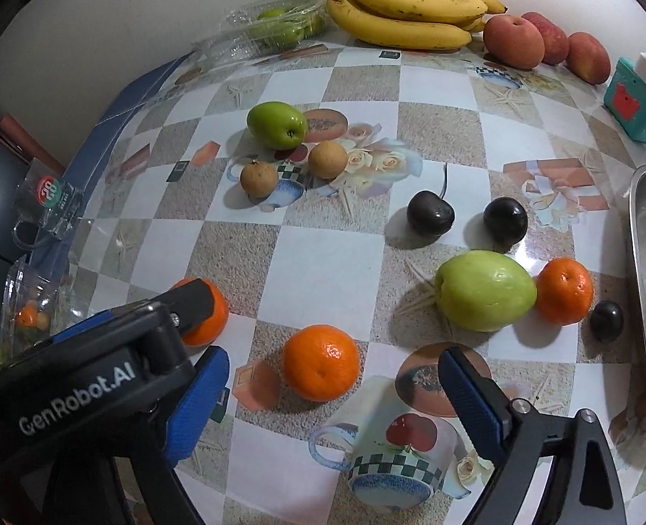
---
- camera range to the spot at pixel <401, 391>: 12.5 cm
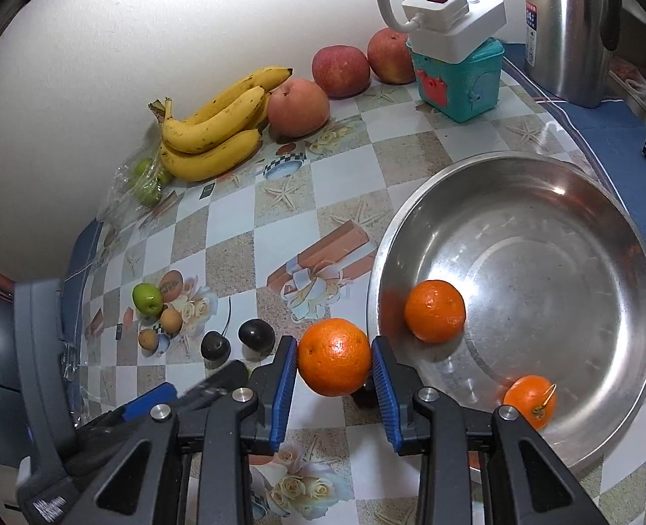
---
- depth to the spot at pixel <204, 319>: 25.2 cm
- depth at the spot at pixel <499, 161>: 16.7 cm
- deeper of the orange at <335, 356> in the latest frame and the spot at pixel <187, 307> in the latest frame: the spot at pixel <187, 307> in the latest frame
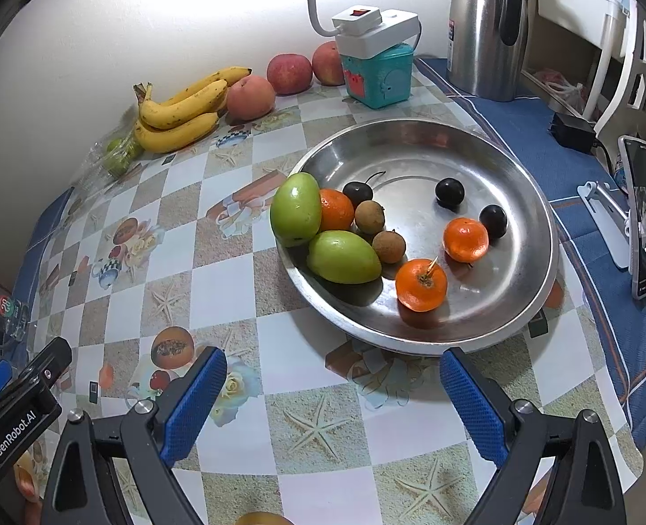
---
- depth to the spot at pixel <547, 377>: 14.0 cm
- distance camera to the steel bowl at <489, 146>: 21.6 cm
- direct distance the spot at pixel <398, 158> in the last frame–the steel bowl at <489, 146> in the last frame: 9.6 cm
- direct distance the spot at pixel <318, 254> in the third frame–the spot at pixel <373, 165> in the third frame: 13.1 cm
